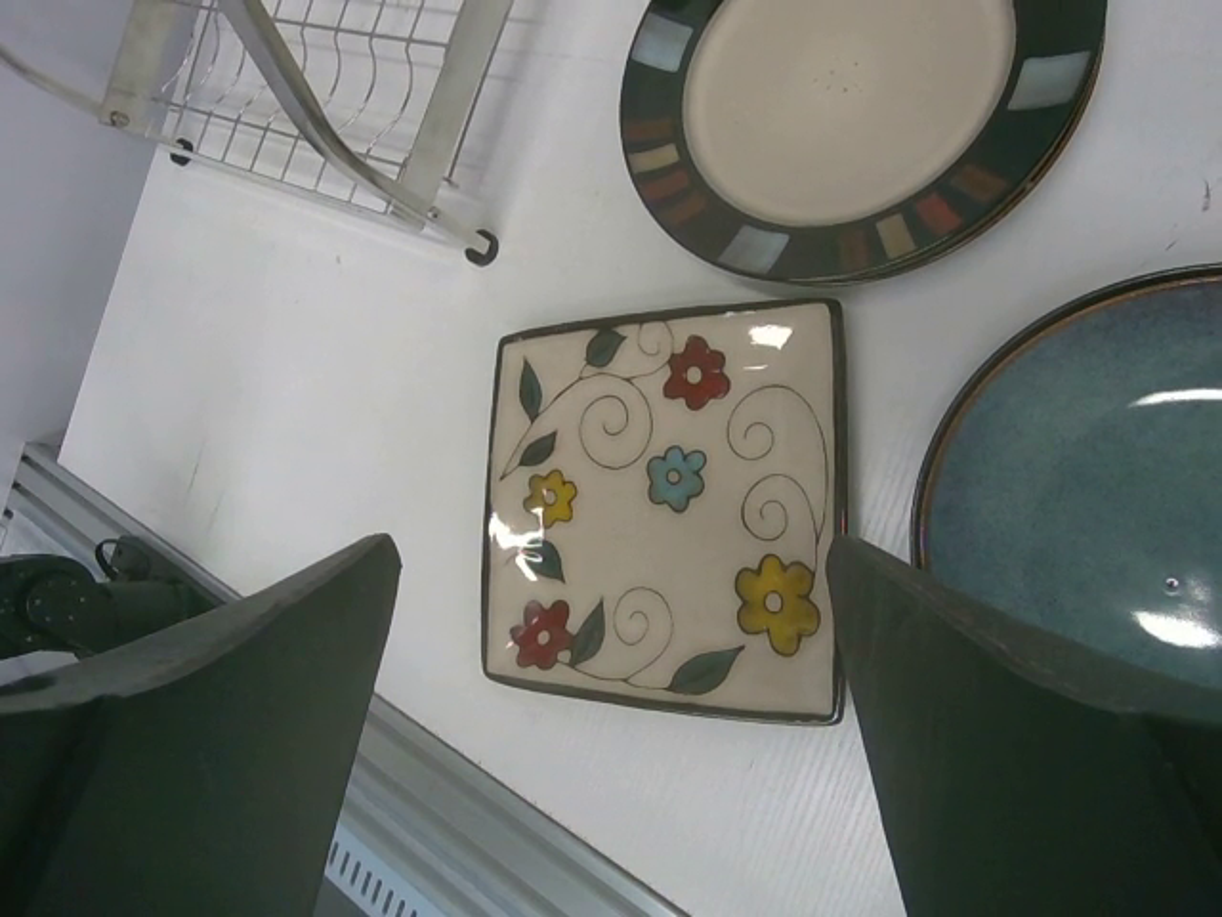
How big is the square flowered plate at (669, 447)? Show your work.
True size: about 21.4 cm
Edge pixels: (661, 708), (669, 315)
Size in pixels = sqrt((669 - 661)^2 + (708 - 315)^2) = 393 px
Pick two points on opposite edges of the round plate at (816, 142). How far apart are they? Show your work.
True size: about 20.9 cm
Edge pixels: (623, 141), (1064, 141)
Size in pixels = 1064 - 623 = 441 px
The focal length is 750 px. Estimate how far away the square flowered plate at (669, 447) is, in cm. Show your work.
Distance = focal length * true size / size in pixels = 750 * 21.4 / 393 = 40.8 cm
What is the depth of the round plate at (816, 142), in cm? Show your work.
Distance = focal length * true size / size in pixels = 750 * 20.9 / 441 = 35.5 cm
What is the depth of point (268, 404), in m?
0.592
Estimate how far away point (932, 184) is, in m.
0.337
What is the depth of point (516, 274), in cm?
48.8
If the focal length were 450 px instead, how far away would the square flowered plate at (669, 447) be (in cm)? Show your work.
Distance = focal length * true size / size in pixels = 450 * 21.4 / 393 = 24.5 cm
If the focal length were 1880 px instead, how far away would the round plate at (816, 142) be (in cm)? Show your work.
Distance = focal length * true size / size in pixels = 1880 * 20.9 / 441 = 89.1 cm
